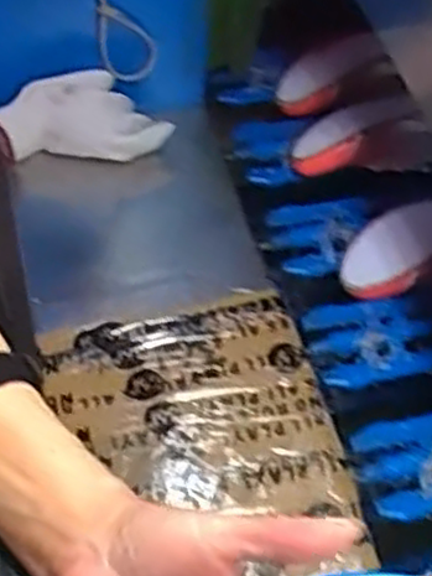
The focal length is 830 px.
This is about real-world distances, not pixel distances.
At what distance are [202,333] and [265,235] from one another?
169mm

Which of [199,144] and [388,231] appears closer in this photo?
[388,231]

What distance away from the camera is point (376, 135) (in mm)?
917

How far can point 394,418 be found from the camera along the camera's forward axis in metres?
0.793

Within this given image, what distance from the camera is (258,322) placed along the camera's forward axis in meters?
0.794

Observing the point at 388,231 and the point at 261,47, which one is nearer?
the point at 388,231

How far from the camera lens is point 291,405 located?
29.25 inches

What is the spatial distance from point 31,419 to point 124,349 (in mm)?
363

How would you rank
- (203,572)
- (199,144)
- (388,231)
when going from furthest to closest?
(199,144) → (388,231) → (203,572)

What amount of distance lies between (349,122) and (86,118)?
291mm

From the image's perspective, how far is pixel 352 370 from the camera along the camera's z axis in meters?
0.811

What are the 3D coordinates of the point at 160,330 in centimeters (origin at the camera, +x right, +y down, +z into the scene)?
(-5.3, 4.0, 78.7)

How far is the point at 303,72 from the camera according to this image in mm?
1005

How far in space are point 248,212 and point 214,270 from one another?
10.0cm

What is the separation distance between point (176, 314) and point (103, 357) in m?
0.087

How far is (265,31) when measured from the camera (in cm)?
98.5

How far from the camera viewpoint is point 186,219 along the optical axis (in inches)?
39.69

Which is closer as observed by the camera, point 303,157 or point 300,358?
point 300,358

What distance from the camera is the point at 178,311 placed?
81.2 cm

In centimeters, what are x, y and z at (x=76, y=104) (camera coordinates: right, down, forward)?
(-14.7, -19.3, 88.3)

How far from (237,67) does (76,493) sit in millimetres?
735

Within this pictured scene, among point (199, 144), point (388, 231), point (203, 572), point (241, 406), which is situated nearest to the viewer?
point (203, 572)

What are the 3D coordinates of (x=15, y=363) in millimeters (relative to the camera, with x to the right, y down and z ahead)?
(-102, 39, 428)
